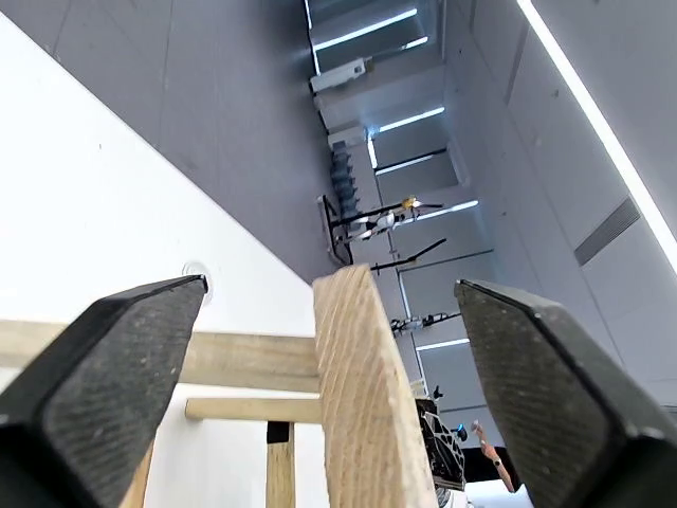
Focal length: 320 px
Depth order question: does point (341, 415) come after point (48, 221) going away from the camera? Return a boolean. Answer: false
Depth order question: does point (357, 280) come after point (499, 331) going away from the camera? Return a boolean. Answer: true
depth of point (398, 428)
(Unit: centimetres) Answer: roughly 7.4 centimeters
